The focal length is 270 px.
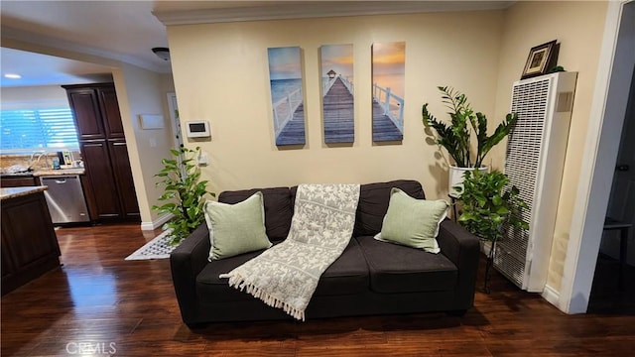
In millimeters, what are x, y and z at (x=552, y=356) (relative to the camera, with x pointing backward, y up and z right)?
(-1606, -1077, 1419)

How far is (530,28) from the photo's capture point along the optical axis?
7.02ft

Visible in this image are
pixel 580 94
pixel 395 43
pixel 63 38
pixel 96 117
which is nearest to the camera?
pixel 580 94

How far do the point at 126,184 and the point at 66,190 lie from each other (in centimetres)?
97

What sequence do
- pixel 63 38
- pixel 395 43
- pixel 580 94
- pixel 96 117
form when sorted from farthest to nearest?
pixel 96 117
pixel 63 38
pixel 395 43
pixel 580 94

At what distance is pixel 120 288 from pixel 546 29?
425 cm

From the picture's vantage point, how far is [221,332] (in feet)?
6.30

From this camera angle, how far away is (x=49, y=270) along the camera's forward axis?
9.80 ft

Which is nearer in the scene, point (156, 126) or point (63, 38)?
point (63, 38)

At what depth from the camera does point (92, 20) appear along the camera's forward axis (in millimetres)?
2447

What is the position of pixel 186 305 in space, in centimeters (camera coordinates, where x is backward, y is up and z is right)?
(-185, -89, -91)

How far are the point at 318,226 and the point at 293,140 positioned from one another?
88cm

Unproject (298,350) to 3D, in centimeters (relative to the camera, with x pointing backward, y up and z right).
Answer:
(-174, -113, -13)

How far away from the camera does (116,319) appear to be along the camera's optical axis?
2113 mm

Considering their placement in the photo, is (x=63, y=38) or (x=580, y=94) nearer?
(x=580, y=94)

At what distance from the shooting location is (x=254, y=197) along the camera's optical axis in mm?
2311

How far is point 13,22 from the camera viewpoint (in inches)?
95.9

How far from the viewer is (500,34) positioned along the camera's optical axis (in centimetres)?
245

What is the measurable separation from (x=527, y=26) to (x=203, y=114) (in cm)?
291

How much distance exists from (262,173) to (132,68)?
2.82m

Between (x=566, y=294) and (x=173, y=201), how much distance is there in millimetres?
4866

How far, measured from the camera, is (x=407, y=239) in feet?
6.86

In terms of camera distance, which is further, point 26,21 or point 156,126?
point 156,126
